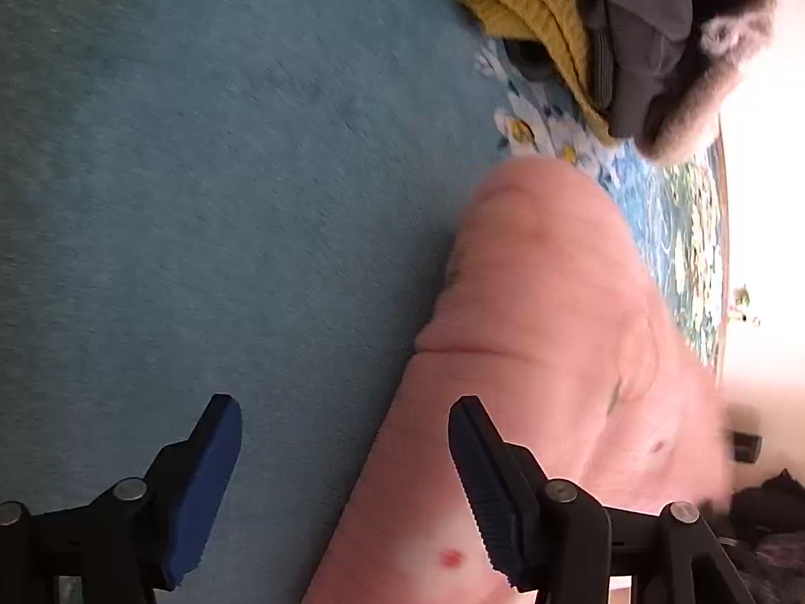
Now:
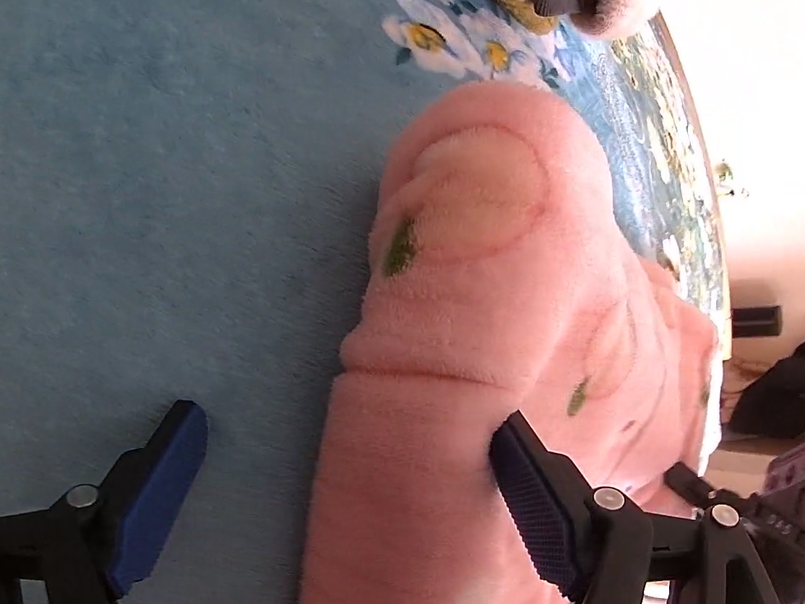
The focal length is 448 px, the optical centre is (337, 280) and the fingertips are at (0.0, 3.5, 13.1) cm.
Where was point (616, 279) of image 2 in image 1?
[630, 342]
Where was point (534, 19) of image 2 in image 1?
[605, 136]
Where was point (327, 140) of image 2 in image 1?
[441, 196]
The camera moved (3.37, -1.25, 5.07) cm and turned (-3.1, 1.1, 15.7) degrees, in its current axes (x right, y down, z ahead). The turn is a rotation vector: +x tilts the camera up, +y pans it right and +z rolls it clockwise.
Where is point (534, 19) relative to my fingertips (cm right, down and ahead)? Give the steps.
In image 1: (605, 136)
Lens distortion: too large to triangulate
Depth ≈ 23.1 cm
Right of the camera ≈ 12.6 cm
Down from the camera ≈ -16.8 cm
Offset = (right, down, depth) − fingertips = (12.6, -16.8, 23.1) − (0.0, 3.5, 13.1) = (12.6, -20.3, 10.0) cm
Between the fingers? no
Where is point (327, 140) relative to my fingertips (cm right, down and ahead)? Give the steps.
In image 1: (441, 196)
Lens distortion: small
Without the rotation = (441, 196) rotated by (3.1, -1.1, -15.7) degrees = (403, 147)
Parallax in x = 403 − 327 = 76 px
Pixels from centre = 403 − 337 = 66 px
Depth = (focal length × move right − pixels from centre × move ahead) / parallax = (448 × 3.37 − 66 × 5.07) / 76 = (1509.76 − 334.62) / 76 = 1175.14 / 76 = 15.5 cm
Right of the camera ≈ -0.4 cm
Down from the camera ≈ -5.0 cm
Offset = (right, down, depth) − fingertips = (-0.4, -5.0, 15.5) − (0.0, 3.5, 13.1) = (-0.4, -8.5, 2.4) cm
Between the fingers? no
